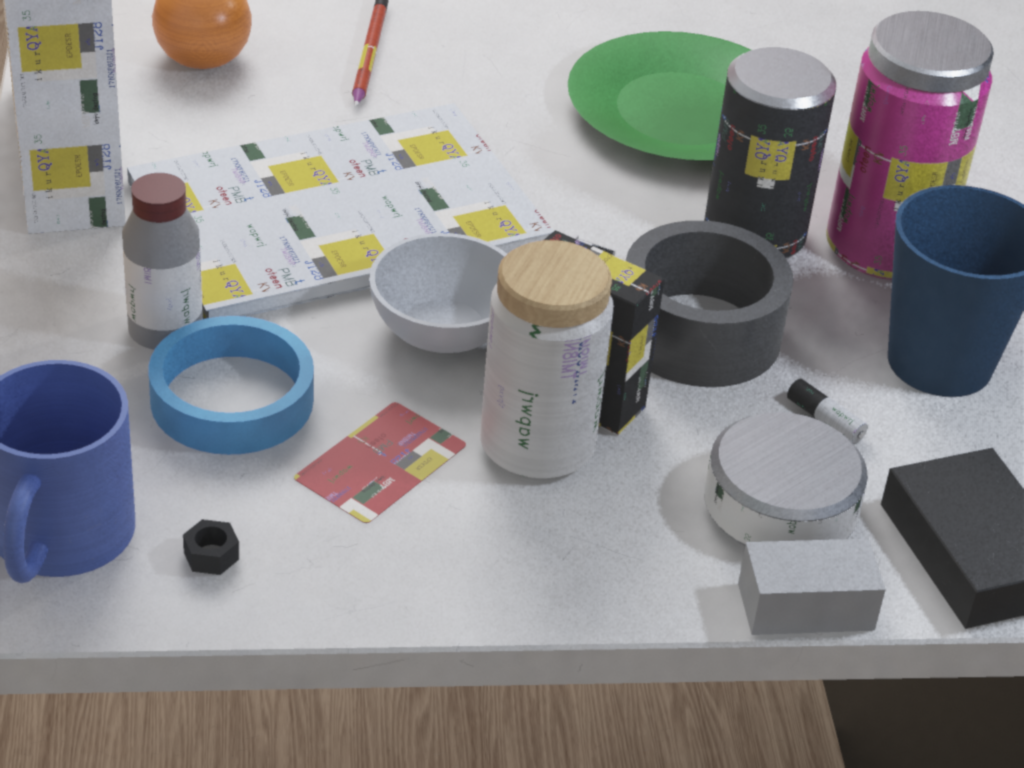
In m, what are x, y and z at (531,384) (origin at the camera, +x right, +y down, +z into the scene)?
(0.010, 0.000, 1.101)

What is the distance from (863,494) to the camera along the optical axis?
3.664 ft

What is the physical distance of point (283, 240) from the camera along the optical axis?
4.202 feet

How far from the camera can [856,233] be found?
4.250 feet

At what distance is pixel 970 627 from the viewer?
1.09m

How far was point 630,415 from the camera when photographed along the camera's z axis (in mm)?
1185

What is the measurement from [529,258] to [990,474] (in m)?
0.28

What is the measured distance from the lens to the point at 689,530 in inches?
44.42

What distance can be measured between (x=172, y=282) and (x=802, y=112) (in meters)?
0.38

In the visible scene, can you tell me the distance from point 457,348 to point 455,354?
0.02 metres

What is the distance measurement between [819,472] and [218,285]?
0.38 m

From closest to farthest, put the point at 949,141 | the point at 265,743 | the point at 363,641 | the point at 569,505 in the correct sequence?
the point at 363,641 → the point at 569,505 → the point at 949,141 → the point at 265,743

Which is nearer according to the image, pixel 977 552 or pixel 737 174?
pixel 977 552

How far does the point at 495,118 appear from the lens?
4.660ft

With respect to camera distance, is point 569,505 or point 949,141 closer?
point 569,505

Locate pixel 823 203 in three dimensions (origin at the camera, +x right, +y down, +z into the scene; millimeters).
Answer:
(204, -118, 1371)

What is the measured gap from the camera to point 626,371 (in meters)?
1.15
